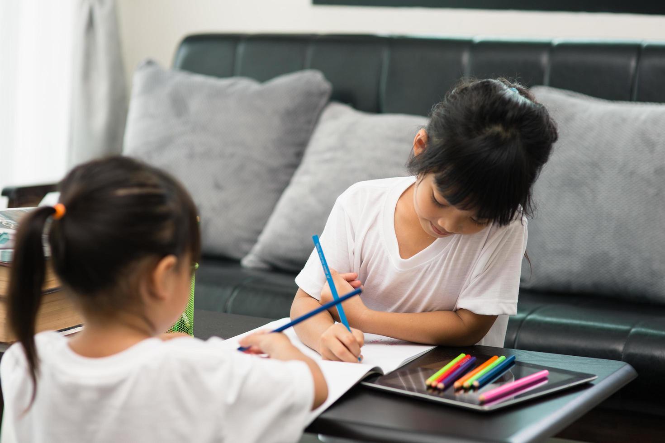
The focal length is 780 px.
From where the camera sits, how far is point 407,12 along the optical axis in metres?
2.68

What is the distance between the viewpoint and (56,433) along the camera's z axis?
0.74 meters

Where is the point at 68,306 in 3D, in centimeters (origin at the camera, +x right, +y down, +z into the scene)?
(-37, 12, 108)

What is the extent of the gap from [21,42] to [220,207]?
1.13 metres

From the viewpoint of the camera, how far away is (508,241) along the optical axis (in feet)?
3.92

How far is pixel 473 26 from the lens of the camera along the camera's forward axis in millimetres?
2592

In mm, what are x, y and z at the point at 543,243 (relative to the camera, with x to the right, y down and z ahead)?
(546, 57, 2002)

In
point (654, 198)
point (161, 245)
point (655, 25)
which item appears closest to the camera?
point (161, 245)

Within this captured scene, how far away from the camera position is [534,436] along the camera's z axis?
2.46ft

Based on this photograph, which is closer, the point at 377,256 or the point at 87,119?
the point at 377,256

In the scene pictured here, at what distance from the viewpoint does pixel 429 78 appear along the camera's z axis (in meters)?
2.37

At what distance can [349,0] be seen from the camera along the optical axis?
275 centimetres

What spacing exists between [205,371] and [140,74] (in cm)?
200

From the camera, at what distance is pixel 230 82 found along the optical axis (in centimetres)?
247

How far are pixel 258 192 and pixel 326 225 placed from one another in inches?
42.5

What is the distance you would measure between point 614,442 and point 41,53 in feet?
7.84

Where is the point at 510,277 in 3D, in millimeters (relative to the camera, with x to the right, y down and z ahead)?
(272, 85, 1186)

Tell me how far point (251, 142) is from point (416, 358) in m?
1.46

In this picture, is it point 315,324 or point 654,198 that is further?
point 654,198

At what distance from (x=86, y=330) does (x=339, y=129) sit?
1.59 m

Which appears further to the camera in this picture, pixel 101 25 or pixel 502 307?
pixel 101 25

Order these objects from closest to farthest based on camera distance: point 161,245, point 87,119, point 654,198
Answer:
1. point 161,245
2. point 654,198
3. point 87,119

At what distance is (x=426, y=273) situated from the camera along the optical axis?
4.06 feet
